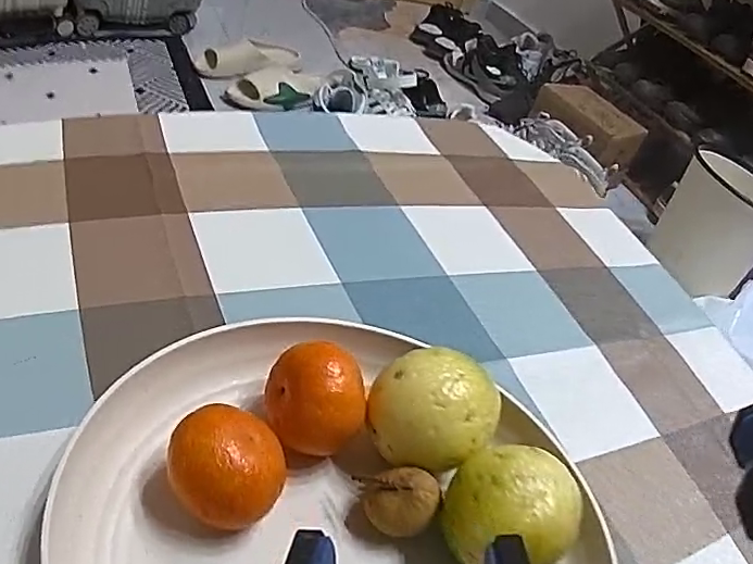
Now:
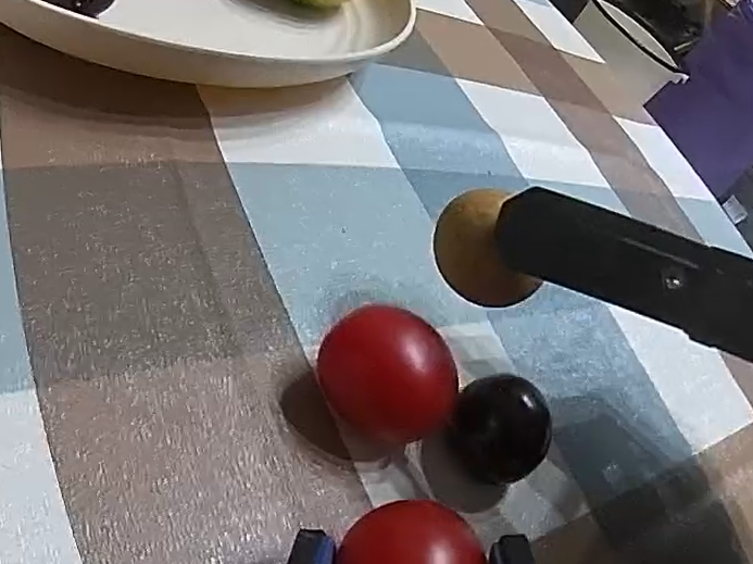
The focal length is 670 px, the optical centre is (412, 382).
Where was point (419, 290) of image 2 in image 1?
out of view
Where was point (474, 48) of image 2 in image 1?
[658, 498]
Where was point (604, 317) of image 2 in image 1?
out of view
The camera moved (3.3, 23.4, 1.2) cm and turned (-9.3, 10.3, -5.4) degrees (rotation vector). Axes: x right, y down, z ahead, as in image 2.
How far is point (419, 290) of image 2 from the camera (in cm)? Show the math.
Match in image 1: out of view, so can't triangulate
Depth by eye ~ 24.6 cm
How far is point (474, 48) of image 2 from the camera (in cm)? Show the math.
Match in image 1: (658, 498)
Lens distortion: too large to triangulate
Depth by eye ~ 39.7 cm
